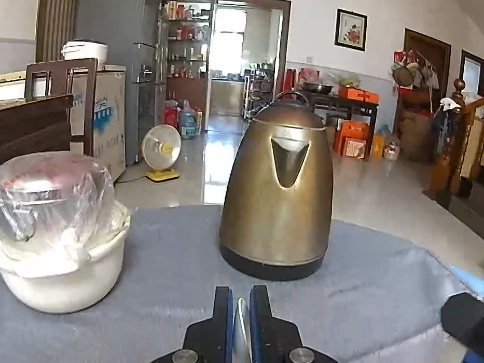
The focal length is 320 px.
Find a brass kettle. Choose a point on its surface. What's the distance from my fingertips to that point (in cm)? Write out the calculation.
Where the fingertips would meet: pixel (234, 295), depth ~ 13.1 cm
Brass kettle: pixel (275, 228), depth ~ 38.2 cm
Ahead = object depth - fingertip depth = 38.2 - 13.1 = 25.1 cm
Right of the fingertips ~ 4.8 cm
Down from the fingertips ~ -1.6 cm
Total distance = sqrt(ahead**2 + right**2 + down**2) = sqrt(25.1**2 + 4.8**2 + (-1.6)**2) = 25.6 cm
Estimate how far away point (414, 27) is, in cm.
361.4
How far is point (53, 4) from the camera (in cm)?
176.9
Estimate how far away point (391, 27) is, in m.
3.652
